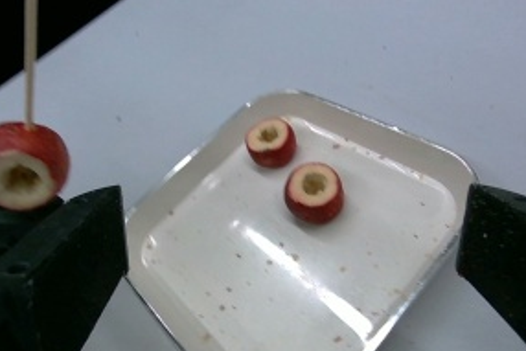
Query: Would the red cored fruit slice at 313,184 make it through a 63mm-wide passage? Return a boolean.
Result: True
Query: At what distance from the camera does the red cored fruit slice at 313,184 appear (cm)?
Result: 20.7
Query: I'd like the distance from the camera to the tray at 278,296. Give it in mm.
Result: 190
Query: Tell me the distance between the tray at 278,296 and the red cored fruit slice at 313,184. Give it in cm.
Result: 5.9
